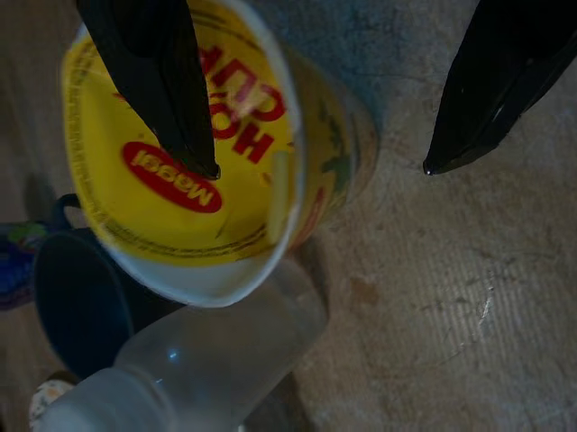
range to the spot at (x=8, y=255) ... 326 millimetres
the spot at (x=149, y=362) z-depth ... 130 millimetres
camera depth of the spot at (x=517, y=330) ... 165 millimetres
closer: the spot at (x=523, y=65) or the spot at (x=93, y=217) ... the spot at (x=523, y=65)
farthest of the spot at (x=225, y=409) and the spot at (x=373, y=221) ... the spot at (x=373, y=221)
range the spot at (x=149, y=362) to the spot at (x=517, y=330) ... 161 millimetres
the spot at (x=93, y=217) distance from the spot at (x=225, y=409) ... 88 millimetres
